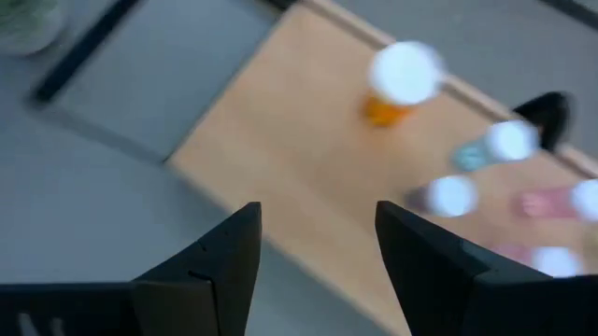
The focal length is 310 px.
The physical width of the white cap at [407, 68] comes out to 48 mm.
In this image, the depth of the white cap at [407, 68] is roughly 205 mm.
